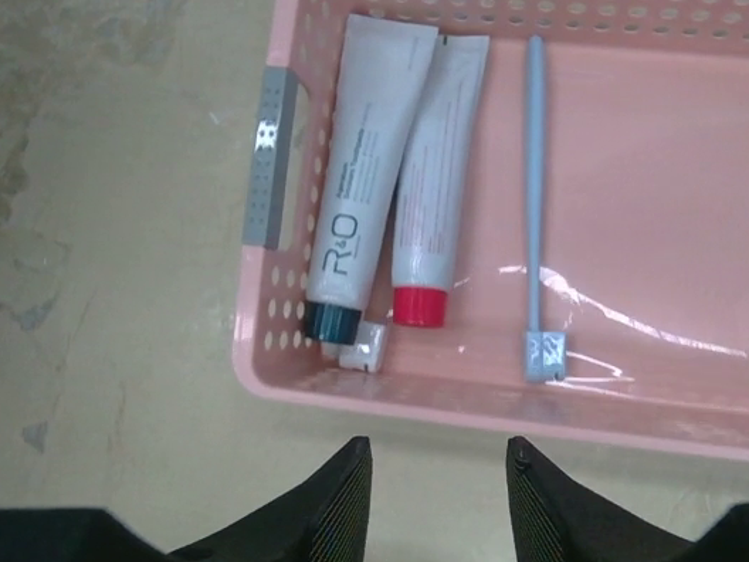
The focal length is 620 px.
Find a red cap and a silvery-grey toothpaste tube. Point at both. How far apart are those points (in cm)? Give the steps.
Red cap: at (419, 304), depth ≈ 30.9 cm
Silvery-grey toothpaste tube: at (386, 46), depth ≈ 31.9 cm
Offset across the image ≈ 13.5 cm
Depth offset = 31.9 - 30.9 = 1.0 cm
Straight-line distance = sqrt(offset across the image^2 + depth offset^2) = sqrt(13.5^2 + 1.0^2) = 13.5 cm
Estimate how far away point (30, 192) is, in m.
0.366
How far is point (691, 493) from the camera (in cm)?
32.4
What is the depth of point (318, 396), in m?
0.260
